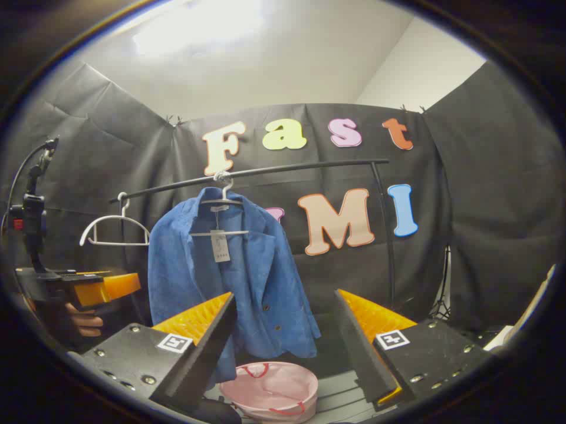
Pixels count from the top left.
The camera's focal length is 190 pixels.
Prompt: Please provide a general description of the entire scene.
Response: A blue jacket with a tag hangs on a dark rack, next to an empty white hanger, in front of a black backdrop decorated with colourful letters. A pink container with red handles sits below the jacket. The two jaws of a gripper with orange inner surfaces extend into the foreground, and part of another device with a hand near it appears at the left.

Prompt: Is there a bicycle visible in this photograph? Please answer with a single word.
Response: No

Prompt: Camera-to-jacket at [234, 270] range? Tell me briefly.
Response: The jacket at [234, 270] sits 465 mm from the camera.

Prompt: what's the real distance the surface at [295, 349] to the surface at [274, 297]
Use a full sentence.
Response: Between the surface at [295, 349] and the surface at [274, 297], the distance is 285 mm.

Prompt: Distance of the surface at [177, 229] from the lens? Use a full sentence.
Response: The camera is separated from the surface at [177, 229] by 350 mm.

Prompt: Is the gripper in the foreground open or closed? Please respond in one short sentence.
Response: The gripper is open.

